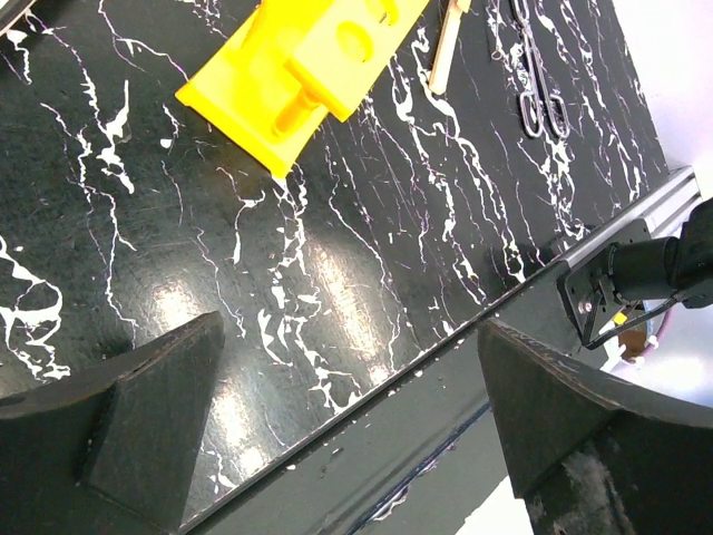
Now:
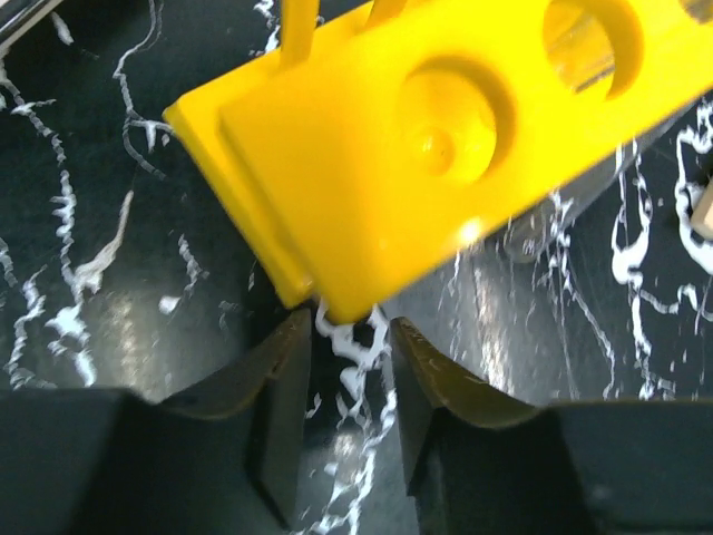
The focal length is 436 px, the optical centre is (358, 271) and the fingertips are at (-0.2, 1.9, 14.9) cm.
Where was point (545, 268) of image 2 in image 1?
[363, 114]
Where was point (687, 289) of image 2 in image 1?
[437, 123]
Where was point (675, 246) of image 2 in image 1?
[425, 102]
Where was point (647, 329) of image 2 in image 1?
[423, 145]
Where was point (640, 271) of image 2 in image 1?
[411, 115]
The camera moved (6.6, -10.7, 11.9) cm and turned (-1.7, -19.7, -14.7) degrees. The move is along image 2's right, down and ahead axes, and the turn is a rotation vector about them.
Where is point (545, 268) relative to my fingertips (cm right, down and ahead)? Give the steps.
Same point in image 1: (363, 114)
Lens distortion: small
With the camera's turn undone = (363, 114) rotated by (1.7, 19.7, 14.7) degrees = (566, 113)
Parallax in y = 113 - 268 = -155 px
Pixels from centre = 113 - 271 = -158 px
Depth = (focal length * move down - pixels from centre * move ahead) / parallax = (436 * (-10.7) - (-158) * 11.9) / (-155) = (-4665.2 - (-1880.2)) / (-155) = -2785 / (-155) = 18.0 cm
Right of the camera = (x - centre x) * depth / focal length = (545 - 358) * 18.0 / 436 = 7.7 cm
Down from the camera = (y - centre y) * depth / focal length = (268 - 271) * 18.0 / 436 = -0.1 cm
From the fingertips = (right, down, depth) - fingertips = (7.7, -0.1, 18.0) - (-0.2, 1.9, 14.9) = (7.9, -2.0, 3.1) cm
Between the fingers? no
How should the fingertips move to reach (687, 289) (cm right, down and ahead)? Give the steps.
Same point in image 1: (437, 123)
Lens distortion: small
With the camera's turn undone = (437, 123) rotated by (1.7, 19.7, 14.7) degrees = (655, 135)
Parallax in y = 135 - 289 = -154 px
Pixels from centre = 135 - 271 = -136 px
Depth = (focal length * move down - pixels from centre * move ahead) / parallax = (436 * (-10.7) - (-136) * 11.9) / (-154) = (-4665.2 - (-1618.4)) / (-154) = -3046.8 / (-154) = 19.8 cm
Right of the camera: about 15.2 cm
Down from the camera: about 0.8 cm
From the fingertips = (right, down, depth) - fingertips = (15.2, 0.8, 19.8) - (-0.2, 1.9, 14.9) = (15.4, -1.1, 4.9) cm
Between the fingers? no
